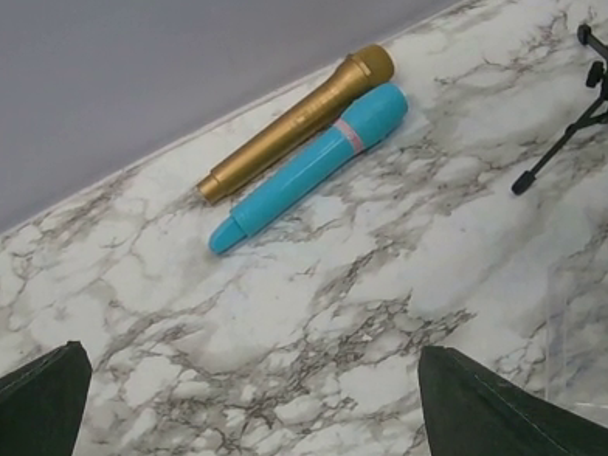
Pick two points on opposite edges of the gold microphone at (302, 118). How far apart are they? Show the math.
Real span ~ 23.0 cm
Edges: (204, 194), (387, 53)
Span in pixels = sqrt((387 - 204)**2 + (194 - 53)**2) = 231 px
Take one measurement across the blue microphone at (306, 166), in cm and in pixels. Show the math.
Real span ~ 23.2 cm
Edges: (209, 240), (403, 94)
Span in pixels = sqrt((403 - 209)**2 + (240 - 94)**2) = 243 px
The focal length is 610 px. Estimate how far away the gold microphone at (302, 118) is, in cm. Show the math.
Depth = focal length * real span / span in pixels = 610 * 23.0 / 231 = 60.7 cm
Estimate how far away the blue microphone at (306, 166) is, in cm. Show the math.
Depth = focal length * real span / span in pixels = 610 * 23.2 / 243 = 58.2 cm
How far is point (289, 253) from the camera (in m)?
0.58
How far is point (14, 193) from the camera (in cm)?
66.6
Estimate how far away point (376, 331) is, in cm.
52.0
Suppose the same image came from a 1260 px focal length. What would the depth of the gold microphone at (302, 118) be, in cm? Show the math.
Depth = focal length * real span / span in pixels = 1260 * 23.0 / 231 = 125.5 cm
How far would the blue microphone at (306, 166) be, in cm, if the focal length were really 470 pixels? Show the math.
Depth = focal length * real span / span in pixels = 470 * 23.2 / 243 = 44.9 cm
